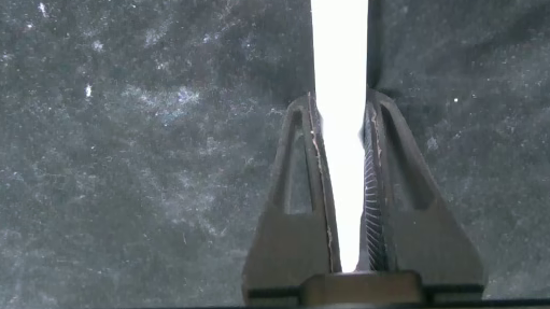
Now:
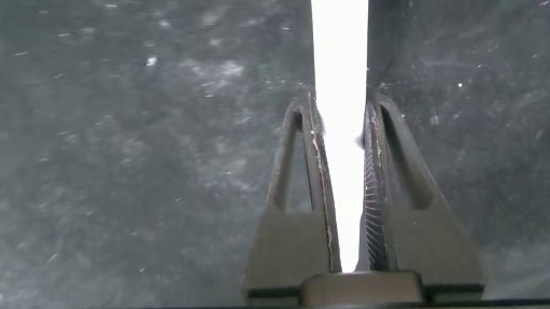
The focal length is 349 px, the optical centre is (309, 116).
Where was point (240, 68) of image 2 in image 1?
[197, 94]
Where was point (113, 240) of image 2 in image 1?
[78, 278]
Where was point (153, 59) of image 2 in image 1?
[90, 88]
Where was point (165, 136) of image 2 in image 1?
[118, 171]
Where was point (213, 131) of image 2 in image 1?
[175, 164]
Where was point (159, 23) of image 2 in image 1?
[91, 44]
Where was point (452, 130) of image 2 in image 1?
[455, 153]
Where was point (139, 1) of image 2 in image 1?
[61, 19]
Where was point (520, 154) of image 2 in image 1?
[535, 176]
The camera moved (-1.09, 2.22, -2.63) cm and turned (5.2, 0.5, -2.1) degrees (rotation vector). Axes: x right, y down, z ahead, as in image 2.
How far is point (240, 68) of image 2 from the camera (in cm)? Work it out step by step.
Same point in image 1: (197, 94)
Lens distortion: small
With the camera's turn undone = (197, 94) rotated by (-5.2, -0.5, 2.1) degrees = (194, 122)
Shift in y = 122 − 68 = 54 px
Pixels from centre = 122 − 116 = 6 px
Depth = (focal length × move down − pixels from centre × move ahead) ÷ shift = (349 × 2.22 − 6 × (-2.63)) ÷ 54 = (774.78 − (-15.78)) ÷ 54 = 790.56 ÷ 54 = 14.6 cm
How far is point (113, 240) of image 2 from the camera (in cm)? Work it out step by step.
Same point in image 1: (78, 278)
Lens distortion: small
With the camera's turn undone = (78, 278) rotated by (-5.2, -0.5, 2.1) degrees = (56, 310)
Shift in y = 310 − 240 = 70 px
Pixels from centre = 310 − 116 = 194 px
Depth = (focal length × move down − pixels from centre × move ahead) ÷ shift = (349 × 2.22 − 194 × (-2.63)) ÷ 70 = (774.78 − (-510.22)) ÷ 70 = 1285 ÷ 70 = 18.4 cm
